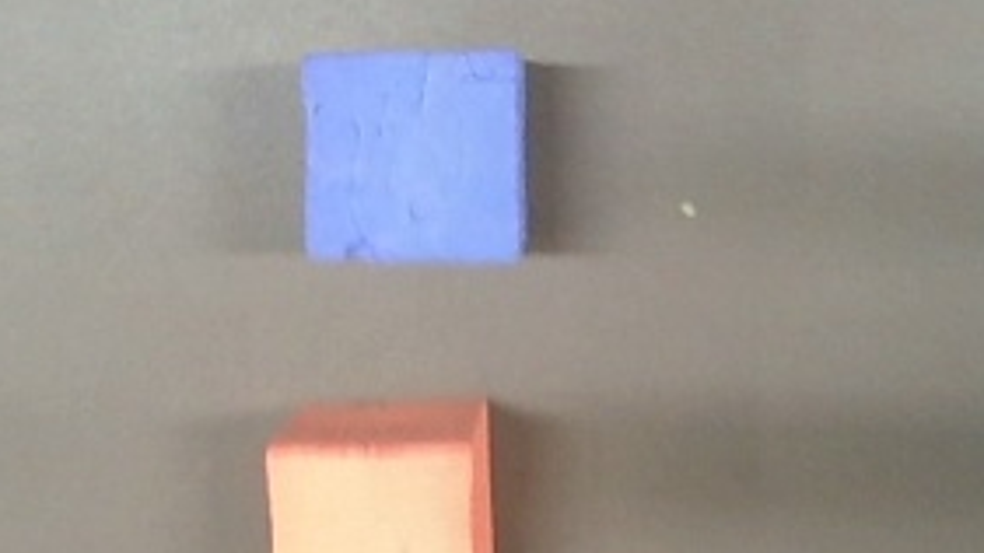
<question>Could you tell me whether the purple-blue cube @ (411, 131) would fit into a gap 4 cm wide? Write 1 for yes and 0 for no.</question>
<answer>0</answer>
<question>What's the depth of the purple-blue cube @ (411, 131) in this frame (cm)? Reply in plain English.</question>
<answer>Estimated at 38.2 cm.</answer>
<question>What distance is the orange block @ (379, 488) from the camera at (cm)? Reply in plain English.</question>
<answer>It's about 40.0 cm away.</answer>
